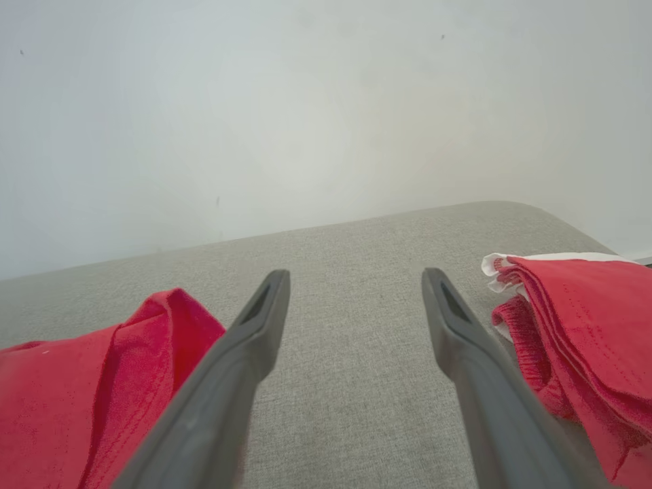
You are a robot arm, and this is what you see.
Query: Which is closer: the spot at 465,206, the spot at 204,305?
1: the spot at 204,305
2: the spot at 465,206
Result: 1
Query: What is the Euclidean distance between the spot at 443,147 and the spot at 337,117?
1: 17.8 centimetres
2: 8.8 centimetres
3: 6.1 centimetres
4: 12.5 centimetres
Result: 1
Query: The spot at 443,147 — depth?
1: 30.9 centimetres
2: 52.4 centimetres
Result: 2
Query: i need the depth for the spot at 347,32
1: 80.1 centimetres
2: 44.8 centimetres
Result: 2
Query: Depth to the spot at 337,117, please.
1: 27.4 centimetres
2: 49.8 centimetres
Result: 2
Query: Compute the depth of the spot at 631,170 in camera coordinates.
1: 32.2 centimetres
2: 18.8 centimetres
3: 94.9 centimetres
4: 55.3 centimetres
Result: 4
